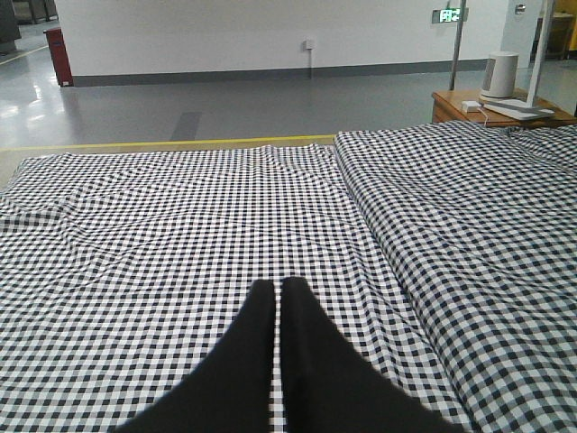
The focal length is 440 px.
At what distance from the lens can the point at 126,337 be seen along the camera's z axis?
2.359 ft

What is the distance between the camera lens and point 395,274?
83.0 cm

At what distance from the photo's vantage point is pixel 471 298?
26.22 inches

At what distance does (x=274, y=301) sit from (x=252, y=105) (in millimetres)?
3703

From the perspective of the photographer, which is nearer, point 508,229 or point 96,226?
point 508,229

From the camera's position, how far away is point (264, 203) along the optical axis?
112.3 cm

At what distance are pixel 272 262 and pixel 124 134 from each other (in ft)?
8.48

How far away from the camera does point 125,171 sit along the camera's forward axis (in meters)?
1.33

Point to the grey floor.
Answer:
[54, 86]

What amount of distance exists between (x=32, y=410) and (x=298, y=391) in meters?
0.69

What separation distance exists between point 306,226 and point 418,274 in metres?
0.32

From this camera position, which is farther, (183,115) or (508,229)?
(183,115)

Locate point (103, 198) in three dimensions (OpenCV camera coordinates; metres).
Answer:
(-0.464, 0.003, 1.174)

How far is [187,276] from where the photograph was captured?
861 millimetres

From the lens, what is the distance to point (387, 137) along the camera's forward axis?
1.32 m

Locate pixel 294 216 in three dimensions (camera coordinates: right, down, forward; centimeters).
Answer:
(3.6, 4.6, 105.7)

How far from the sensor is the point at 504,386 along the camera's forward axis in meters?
0.54

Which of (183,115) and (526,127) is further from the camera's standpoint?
(183,115)
